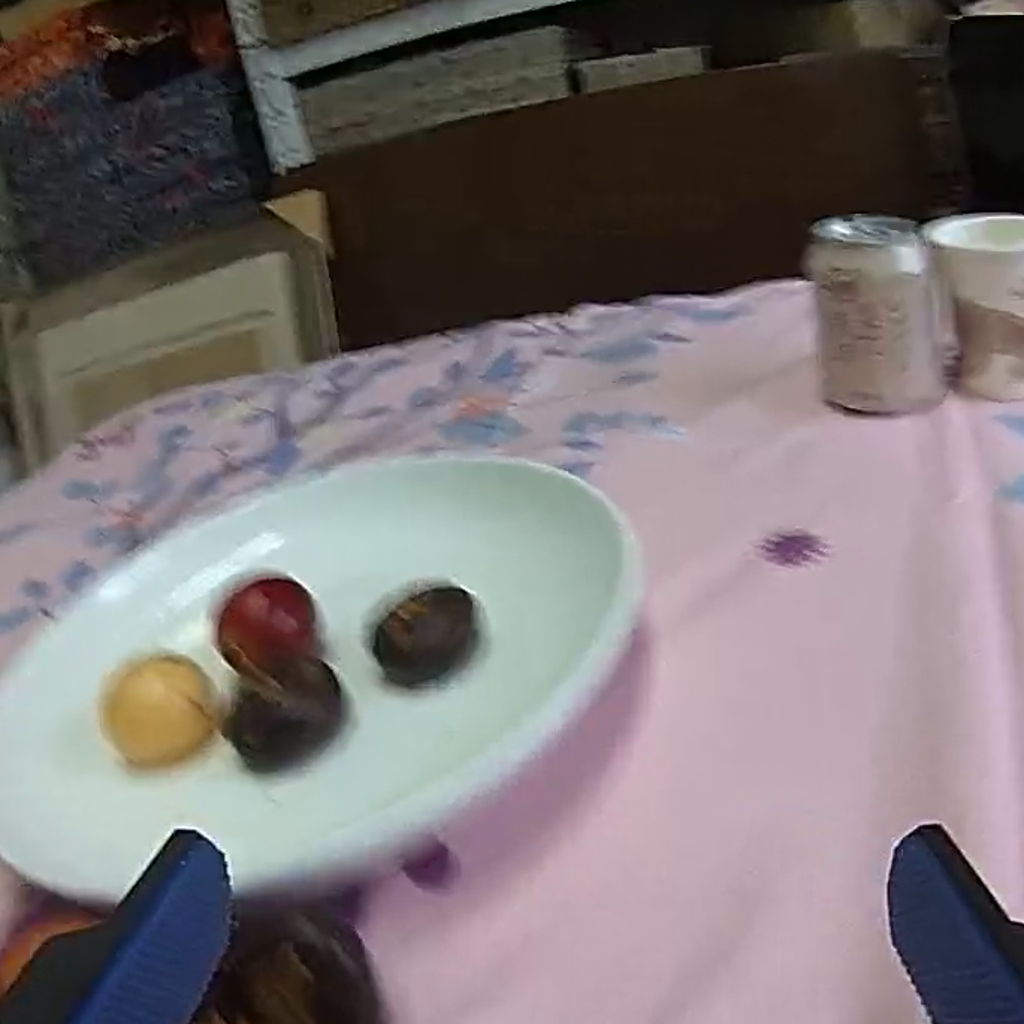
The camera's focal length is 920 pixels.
Question: Please work out how wide the dark purple fruit at (x=426, y=631) is. (in millimetres)
Answer: About 38 millimetres

Question: What's the depth to the white oval plate at (x=543, y=550) (millimetres)?
Answer: About 359 millimetres

